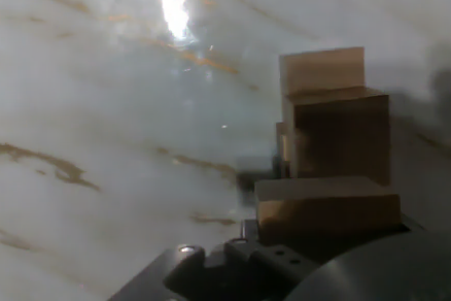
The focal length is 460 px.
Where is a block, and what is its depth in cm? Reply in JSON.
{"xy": [321, 70], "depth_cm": 33.9}
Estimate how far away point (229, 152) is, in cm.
40.9
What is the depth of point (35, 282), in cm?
41.9
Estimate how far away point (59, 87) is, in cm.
39.4
